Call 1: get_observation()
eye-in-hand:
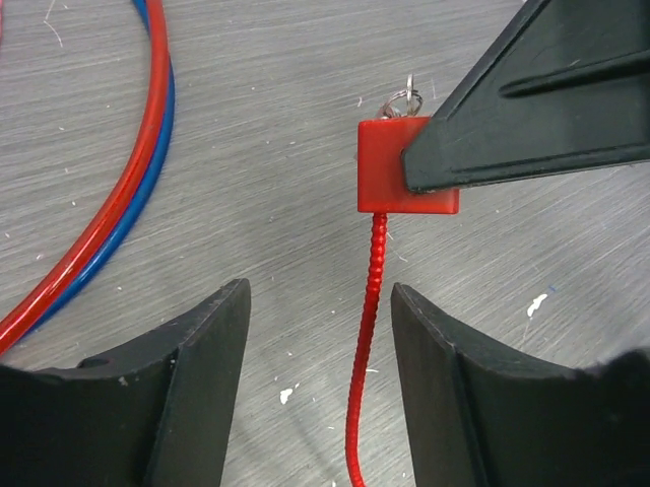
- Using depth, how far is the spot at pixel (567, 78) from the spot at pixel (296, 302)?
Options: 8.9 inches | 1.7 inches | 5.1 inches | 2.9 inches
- 8.9 inches
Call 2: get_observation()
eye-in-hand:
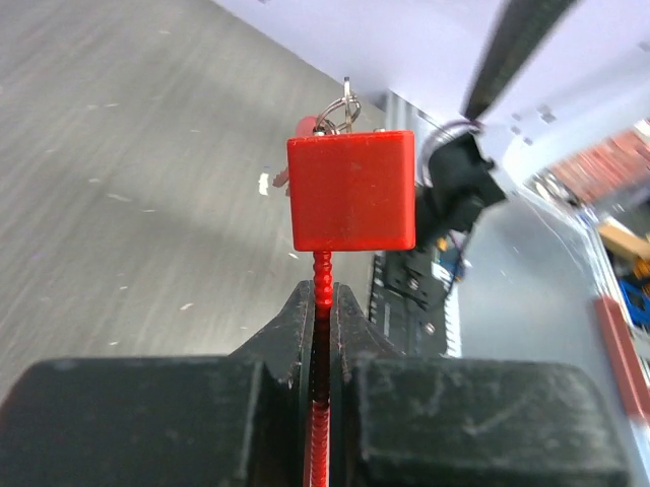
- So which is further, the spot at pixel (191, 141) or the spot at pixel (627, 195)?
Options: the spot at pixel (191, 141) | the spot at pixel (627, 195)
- the spot at pixel (627, 195)
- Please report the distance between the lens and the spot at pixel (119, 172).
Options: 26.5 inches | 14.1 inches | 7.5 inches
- 14.1 inches
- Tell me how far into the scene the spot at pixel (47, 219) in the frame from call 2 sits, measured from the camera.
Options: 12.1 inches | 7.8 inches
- 12.1 inches
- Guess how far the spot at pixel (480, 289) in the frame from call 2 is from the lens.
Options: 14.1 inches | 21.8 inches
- 21.8 inches
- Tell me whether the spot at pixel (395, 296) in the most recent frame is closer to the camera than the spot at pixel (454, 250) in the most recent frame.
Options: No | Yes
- Yes
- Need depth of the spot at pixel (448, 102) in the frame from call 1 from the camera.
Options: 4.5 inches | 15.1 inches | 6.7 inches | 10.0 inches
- 4.5 inches
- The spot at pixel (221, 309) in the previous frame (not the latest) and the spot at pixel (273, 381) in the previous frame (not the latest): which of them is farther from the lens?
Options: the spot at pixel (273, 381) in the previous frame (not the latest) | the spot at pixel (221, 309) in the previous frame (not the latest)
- the spot at pixel (273, 381) in the previous frame (not the latest)
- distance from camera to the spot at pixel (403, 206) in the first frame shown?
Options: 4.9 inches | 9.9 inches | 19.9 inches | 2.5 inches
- 4.9 inches
